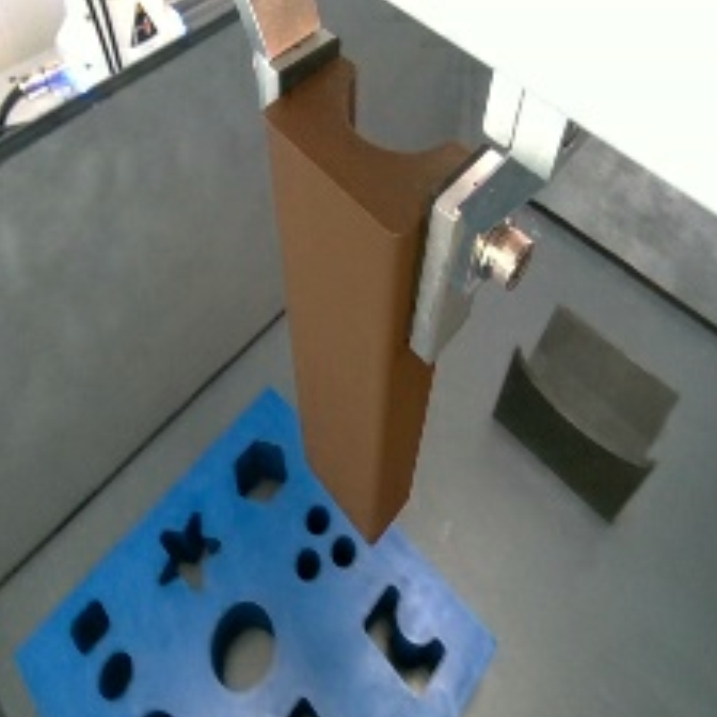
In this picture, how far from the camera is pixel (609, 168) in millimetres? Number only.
576
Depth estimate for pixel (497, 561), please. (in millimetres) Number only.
416
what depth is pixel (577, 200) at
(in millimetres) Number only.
592
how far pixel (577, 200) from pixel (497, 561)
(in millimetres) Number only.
346
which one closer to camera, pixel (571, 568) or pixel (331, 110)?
pixel (331, 110)
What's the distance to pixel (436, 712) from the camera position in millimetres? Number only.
317
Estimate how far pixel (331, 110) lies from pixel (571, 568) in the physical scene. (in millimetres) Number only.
382
